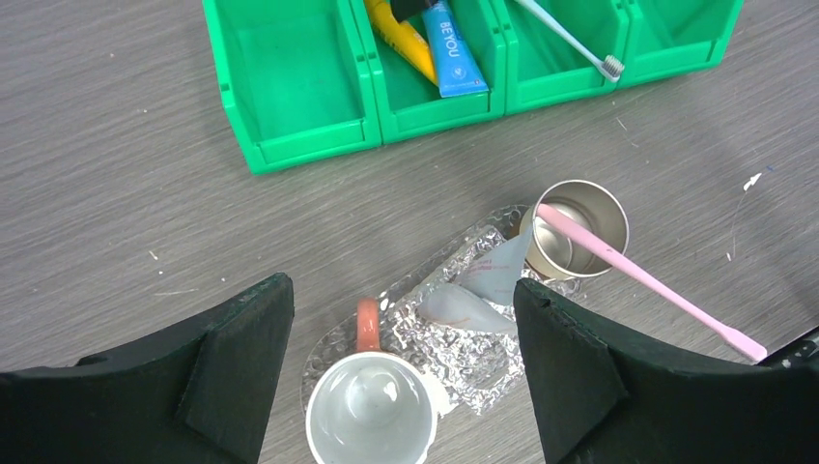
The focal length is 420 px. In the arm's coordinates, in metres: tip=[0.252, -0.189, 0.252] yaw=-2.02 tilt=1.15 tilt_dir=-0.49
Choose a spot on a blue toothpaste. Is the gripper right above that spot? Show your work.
Blue toothpaste: pixel (462, 81)
Going straight down, the gripper lands at: (388, 319)
Offset right in the picture ≈ 0.067 m
Offset up in the picture ≈ 0.216 m
Picture right, in the arm's axes = (cos(yaw), sin(yaw)) = (cos(-2.02), sin(-2.02)) = (-0.434, -0.901)
Picture up, in the arm's axes = (-sin(yaw), cos(yaw)) = (0.901, -0.434)
Move = offset right × picture right + offset up × picture up = 0.067 × (-0.434, -0.901) + 0.216 × (0.901, -0.434) = (0.166, -0.154) m
Target = tip + move = (0.252, -0.189) + (0.166, -0.154) = (0.418, -0.343) m
Length of the move = √(0.166² + (-0.154)²) = 0.226 m
Lined up (within 0.02 m)? 0.226 ≥ 0.02, so no
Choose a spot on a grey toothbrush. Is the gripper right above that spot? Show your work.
Grey toothbrush: pixel (609, 67)
Going straight down, the gripper lands at: (388, 319)
Offset right in the picture ≈ 0.202 m
Offset up in the picture ≈ 0.230 m
Picture right, in the arm's axes = (cos(yaw), sin(yaw)) = (cos(-2.02), sin(-2.02)) = (-0.434, -0.901)
Picture up, in the arm's axes = (-sin(yaw), cos(yaw)) = (0.901, -0.434)
Move = offset right × picture right + offset up × picture up = 0.202 × (-0.434, -0.901) + 0.230 × (0.901, -0.434) = (0.120, -0.282) m
Target = tip + move = (0.252, -0.189) + (0.120, -0.282) = (0.372, -0.471) m
Length of the move = √(0.120² + (-0.282)²) = 0.306 m
Lined up (within 0.02 m)? 0.306 ≥ 0.02, so no
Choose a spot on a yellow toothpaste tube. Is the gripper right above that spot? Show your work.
Yellow toothpaste tube: pixel (399, 34)
Going straight down, the gripper lands at: (388, 319)
Offset right in the picture ≈ 0.009 m
Offset up in the picture ≈ 0.276 m
Picture right, in the arm's axes = (cos(yaw), sin(yaw)) = (cos(-2.02), sin(-2.02)) = (-0.434, -0.901)
Picture up, in the arm's axes = (-sin(yaw), cos(yaw)) = (0.901, -0.434)
Move = offset right × picture right + offset up × picture up = 0.009 × (-0.434, -0.901) + 0.276 × (0.901, -0.434) = (0.245, -0.128) m
Target = tip + move = (0.252, -0.189) + (0.245, -0.128) = (0.497, -0.317) m
Length of the move = √(0.245² + (-0.128)²) = 0.276 m
Lined up (within 0.02 m)? 0.276 ≥ 0.02, so no
